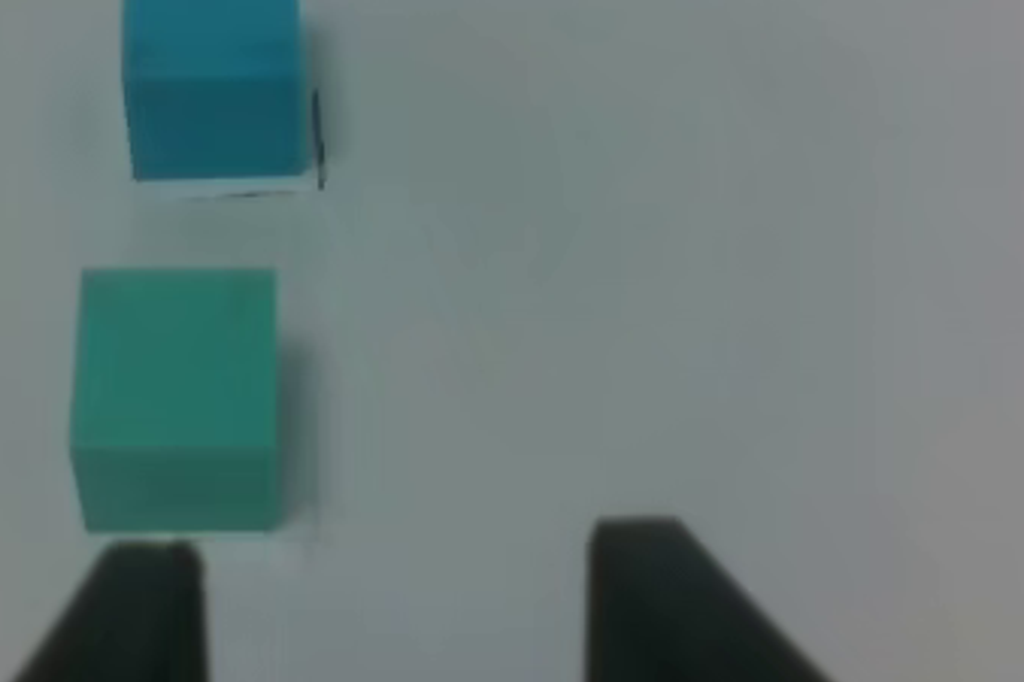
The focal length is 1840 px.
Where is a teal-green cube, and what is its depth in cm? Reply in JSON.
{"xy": [177, 398], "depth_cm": 36.1}
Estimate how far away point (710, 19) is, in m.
0.48
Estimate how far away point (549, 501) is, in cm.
39.2
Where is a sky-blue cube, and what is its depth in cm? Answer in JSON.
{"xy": [213, 56], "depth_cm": 41.0}
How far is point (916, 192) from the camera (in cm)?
44.4
